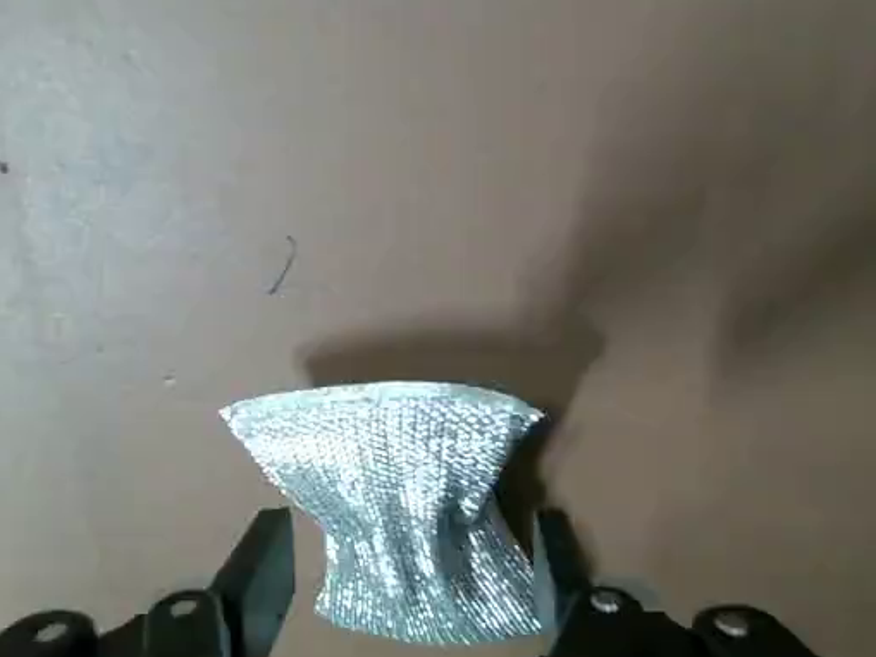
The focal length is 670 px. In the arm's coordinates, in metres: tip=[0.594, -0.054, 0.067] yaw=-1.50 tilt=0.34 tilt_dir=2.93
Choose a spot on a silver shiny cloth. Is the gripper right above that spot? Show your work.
Silver shiny cloth: at (394, 461)
Where the gripper would land: (435, 438)
Error right in the image ≈ -0.013 m
Error up in the image ≈ -0.008 m
Image right, in the arm's axes = (cos(yaw), sin(yaw)) = (cos(-1.50), sin(-1.50)) = (0.071, -0.997)
Image up, in the arm's axes = (-sin(yaw), cos(yaw)) = (0.997, 0.071)
Move = error right × image right + error up × image up = -0.013 × (0.071, -0.997) + (-0.008) × (0.997, 0.071) = (-0.009, 0.012) m
Goal = tip + move = (0.594, -0.054) + (-0.009, 0.012) = (0.585, -0.042) m
Distance to move = √((-0.009)² + 0.012²) = 0.015 m
Lined up (within 0.02 m)? 0.015 < 0.02, so yes
